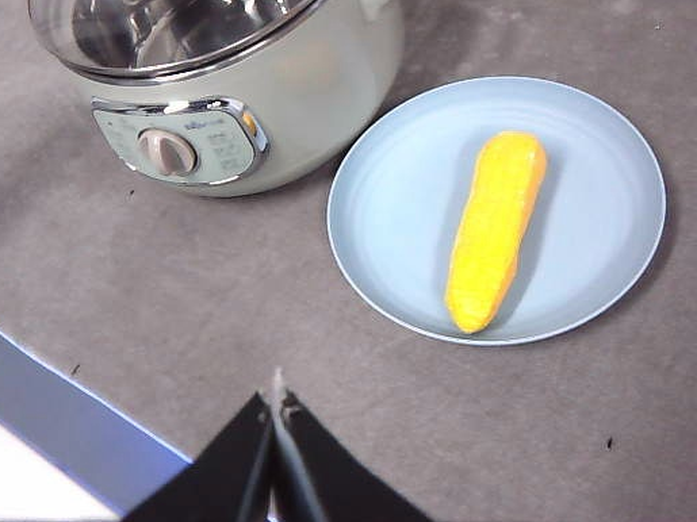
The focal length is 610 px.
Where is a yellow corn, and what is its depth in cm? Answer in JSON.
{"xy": [512, 160], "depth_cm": 37.1}
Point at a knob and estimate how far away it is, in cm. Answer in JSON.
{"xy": [169, 150], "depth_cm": 38.5}
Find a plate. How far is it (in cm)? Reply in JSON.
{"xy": [403, 180], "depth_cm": 43.0}
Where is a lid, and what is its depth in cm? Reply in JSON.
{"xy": [111, 19], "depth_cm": 46.4}
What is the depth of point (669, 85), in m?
0.406
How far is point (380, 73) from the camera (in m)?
0.420
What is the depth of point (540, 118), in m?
0.414
